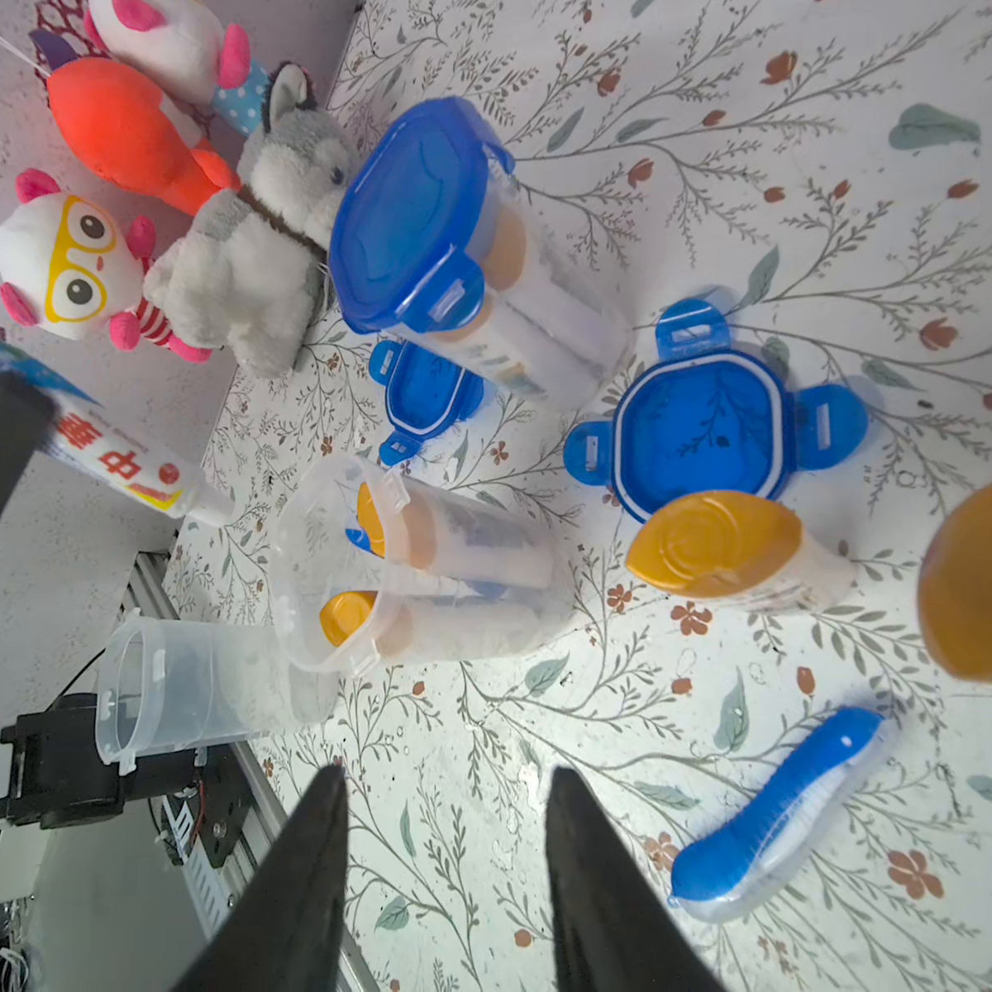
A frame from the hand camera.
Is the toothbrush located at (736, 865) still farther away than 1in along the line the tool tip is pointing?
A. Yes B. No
A. Yes
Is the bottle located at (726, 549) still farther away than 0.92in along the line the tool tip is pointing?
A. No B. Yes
B. Yes
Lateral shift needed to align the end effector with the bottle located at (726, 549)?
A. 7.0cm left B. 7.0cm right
B. 7.0cm right
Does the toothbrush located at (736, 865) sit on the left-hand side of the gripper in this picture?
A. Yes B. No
B. No
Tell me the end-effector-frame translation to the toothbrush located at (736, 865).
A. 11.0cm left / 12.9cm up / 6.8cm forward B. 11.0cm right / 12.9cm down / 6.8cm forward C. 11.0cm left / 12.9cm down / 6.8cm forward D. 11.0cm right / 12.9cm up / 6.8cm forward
B. 11.0cm right / 12.9cm down / 6.8cm forward
